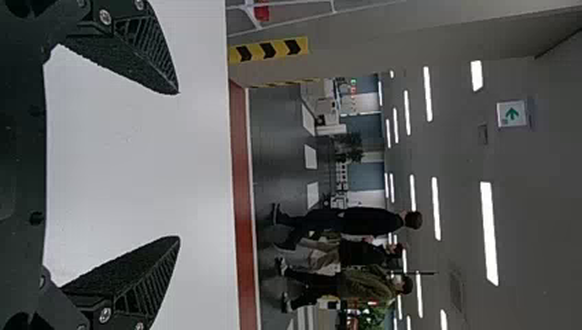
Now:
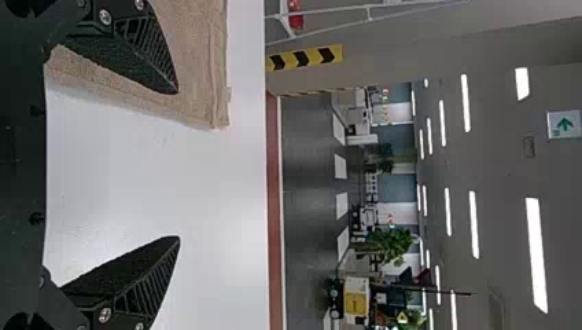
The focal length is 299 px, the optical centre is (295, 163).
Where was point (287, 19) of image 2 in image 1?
[252, 10]
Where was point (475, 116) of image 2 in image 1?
[436, 106]
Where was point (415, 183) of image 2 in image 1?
[383, 171]
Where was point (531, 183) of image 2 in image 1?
[485, 168]
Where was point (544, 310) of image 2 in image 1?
[495, 283]
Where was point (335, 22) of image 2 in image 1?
[300, 14]
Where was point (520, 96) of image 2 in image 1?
[475, 88]
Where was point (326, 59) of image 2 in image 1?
[292, 51]
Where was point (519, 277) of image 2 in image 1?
[475, 255]
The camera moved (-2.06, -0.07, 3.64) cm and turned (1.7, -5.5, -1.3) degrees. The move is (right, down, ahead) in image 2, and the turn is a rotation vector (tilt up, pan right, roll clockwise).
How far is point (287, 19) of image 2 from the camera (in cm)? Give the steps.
Same point in image 1: (252, 10)
Lens distortion: small
Corrected for the turn = (252, 10) rotated by (-1.7, 5.5, 1.3) degrees = (285, 22)
Shift in y = 22 − 19 = 3 px, too small to triangulate
Estimated depth ≈ 195.9 cm
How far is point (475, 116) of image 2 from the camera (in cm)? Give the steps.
Same point in image 1: (436, 106)
Lens distortion: small
Corrected for the turn = (436, 106) rotated by (-1.7, 5.5, 1.3) degrees = (473, 116)
Shift in x = 473 − 475 = -2 px, too small to triangulate
Estimated depth ≈ 542.8 cm
